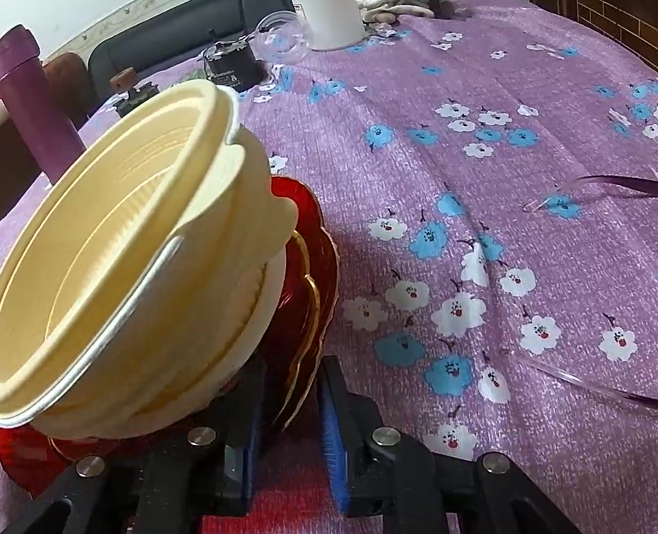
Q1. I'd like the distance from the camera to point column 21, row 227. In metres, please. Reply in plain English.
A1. Seen from the camera, point column 21, row 227 lies at a depth of 0.344 metres.

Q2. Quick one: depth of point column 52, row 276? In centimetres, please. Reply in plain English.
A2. Relative to the camera, point column 52, row 276 sits at a depth of 14.6 centimetres.

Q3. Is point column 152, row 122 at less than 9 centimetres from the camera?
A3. Nope.

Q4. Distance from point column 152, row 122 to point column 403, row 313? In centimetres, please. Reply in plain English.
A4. The estimated distance from point column 152, row 122 to point column 403, row 313 is 14.8 centimetres.

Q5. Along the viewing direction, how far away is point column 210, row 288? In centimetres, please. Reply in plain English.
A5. The range from the camera to point column 210, row 288 is 8.6 centimetres.

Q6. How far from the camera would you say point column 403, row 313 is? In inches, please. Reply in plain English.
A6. Measured from the camera, point column 403, row 313 is 6.6 inches away.

